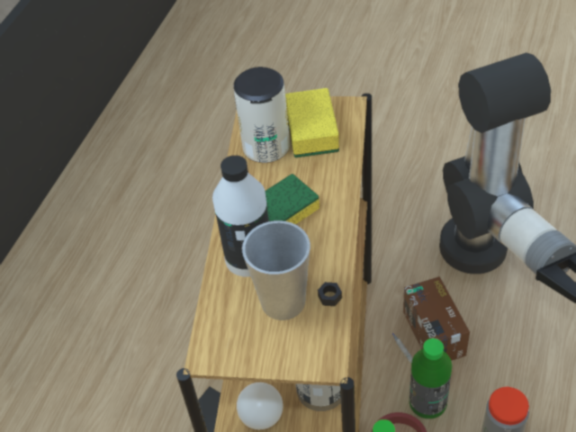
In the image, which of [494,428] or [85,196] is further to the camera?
[85,196]

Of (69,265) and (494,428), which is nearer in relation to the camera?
(494,428)

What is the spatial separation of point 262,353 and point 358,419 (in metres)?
0.482

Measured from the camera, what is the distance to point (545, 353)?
5.023 feet

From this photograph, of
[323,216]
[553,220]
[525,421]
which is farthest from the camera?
[553,220]

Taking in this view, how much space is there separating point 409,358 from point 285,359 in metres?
0.548

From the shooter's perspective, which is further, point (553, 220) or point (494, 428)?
point (553, 220)

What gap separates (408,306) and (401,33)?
2.645 ft

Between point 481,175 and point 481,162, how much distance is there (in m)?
0.023

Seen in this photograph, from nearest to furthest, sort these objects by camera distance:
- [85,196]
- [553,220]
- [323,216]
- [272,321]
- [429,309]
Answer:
[272,321]
[323,216]
[429,309]
[553,220]
[85,196]

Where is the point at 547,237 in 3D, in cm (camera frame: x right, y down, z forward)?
(38.4, 3.1, 133.0)

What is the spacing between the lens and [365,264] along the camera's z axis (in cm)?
160.5

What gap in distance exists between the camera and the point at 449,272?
1.655m

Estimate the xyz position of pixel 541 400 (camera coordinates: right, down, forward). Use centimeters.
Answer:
(41.5, 30.2, 147.5)

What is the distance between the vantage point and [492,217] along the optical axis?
1398 millimetres

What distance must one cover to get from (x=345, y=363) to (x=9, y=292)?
35.22 inches

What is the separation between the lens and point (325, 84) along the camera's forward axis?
2015 millimetres

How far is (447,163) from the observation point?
1.528 meters

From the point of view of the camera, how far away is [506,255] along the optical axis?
5.448 feet

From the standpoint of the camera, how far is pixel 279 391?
4.129ft

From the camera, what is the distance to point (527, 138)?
186.2 cm

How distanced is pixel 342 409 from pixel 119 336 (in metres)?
0.677

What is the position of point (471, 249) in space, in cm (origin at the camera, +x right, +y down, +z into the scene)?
(33.3, 6.1, 163.4)
